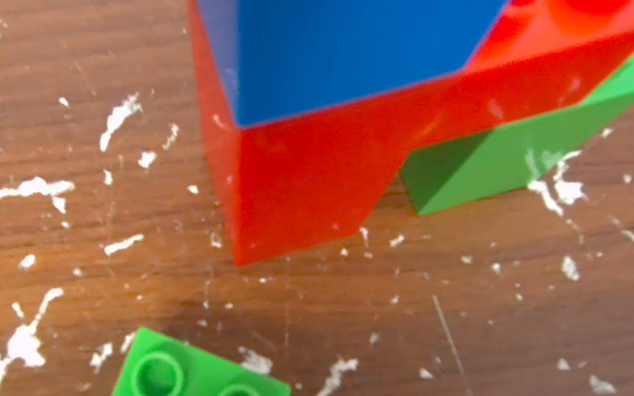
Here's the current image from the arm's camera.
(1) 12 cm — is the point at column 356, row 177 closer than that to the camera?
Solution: yes
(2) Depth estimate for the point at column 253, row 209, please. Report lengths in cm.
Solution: 8.6 cm
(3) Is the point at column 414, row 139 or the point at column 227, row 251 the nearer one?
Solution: the point at column 414, row 139
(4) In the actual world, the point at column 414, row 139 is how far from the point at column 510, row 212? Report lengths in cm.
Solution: 5.4 cm
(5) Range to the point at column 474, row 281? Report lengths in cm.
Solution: 11.9 cm
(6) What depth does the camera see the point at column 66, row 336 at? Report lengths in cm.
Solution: 9.7 cm
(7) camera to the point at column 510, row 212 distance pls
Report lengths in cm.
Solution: 12.8 cm
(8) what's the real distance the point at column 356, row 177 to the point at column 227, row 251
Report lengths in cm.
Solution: 3.9 cm
